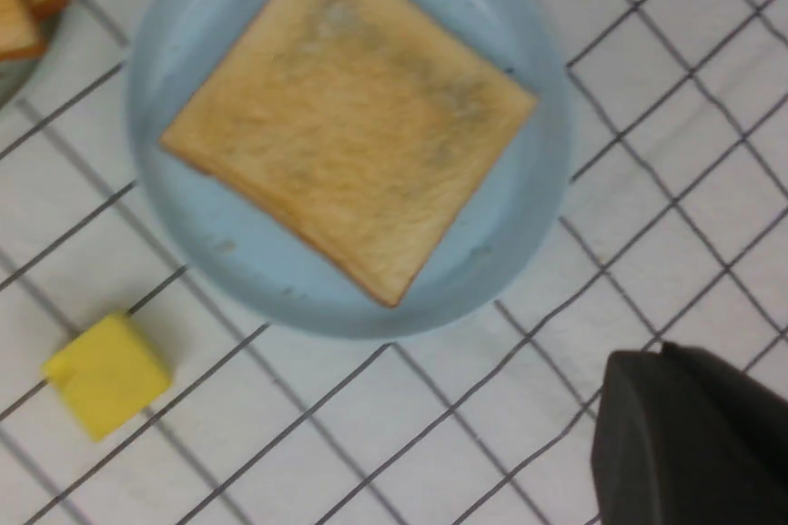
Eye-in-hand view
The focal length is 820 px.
### Tell me if the yellow cube would slide into a 20mm opening without touching the sides.
No

### How far back from the lens is the plate at 263,267?
347mm

